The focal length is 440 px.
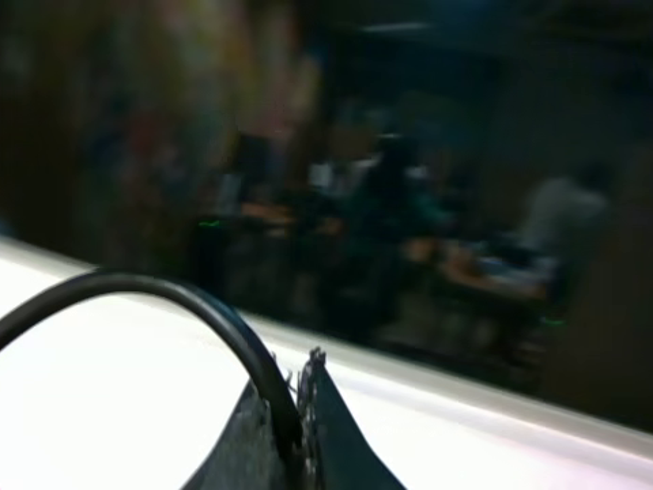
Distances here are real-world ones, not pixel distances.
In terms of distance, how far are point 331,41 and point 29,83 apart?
0.774 meters

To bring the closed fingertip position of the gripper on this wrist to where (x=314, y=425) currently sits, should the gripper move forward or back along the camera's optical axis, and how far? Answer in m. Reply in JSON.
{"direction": "back", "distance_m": 0.026}

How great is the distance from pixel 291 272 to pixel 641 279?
2.327 feet

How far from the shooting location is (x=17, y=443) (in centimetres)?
56.8

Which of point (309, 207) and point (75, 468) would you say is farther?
point (309, 207)

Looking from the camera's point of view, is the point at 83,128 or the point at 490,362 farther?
the point at 83,128

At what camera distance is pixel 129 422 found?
0.558 metres

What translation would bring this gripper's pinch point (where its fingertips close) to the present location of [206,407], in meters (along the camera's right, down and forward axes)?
(-0.141, 0.170, 0.446)

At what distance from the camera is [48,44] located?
41.21 inches

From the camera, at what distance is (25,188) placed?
1047 mm

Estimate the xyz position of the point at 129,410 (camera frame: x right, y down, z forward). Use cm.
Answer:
(-25.8, 21.8, 55.5)

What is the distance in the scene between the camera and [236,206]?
1.081 m

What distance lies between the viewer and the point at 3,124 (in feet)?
3.428

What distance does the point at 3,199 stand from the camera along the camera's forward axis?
103.0 centimetres

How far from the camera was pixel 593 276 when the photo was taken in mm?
926

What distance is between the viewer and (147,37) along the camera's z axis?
3.418ft

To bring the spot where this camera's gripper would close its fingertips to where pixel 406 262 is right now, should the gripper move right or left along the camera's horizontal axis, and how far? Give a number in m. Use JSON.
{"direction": "right", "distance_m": 0.190}

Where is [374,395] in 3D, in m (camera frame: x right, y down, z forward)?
(0.054, 0.174, 0.518)

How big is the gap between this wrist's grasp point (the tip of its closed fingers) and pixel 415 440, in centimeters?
47.5

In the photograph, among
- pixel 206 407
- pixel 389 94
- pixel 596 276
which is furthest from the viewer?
pixel 389 94

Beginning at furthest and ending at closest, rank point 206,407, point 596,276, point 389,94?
point 389,94
point 596,276
point 206,407

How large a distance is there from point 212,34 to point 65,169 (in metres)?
0.502

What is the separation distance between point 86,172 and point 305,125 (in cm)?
57.0

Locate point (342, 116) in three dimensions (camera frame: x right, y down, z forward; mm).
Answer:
(34, -300, 1039)

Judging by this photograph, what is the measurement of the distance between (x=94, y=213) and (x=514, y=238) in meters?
1.002

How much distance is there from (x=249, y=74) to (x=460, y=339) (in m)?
0.789
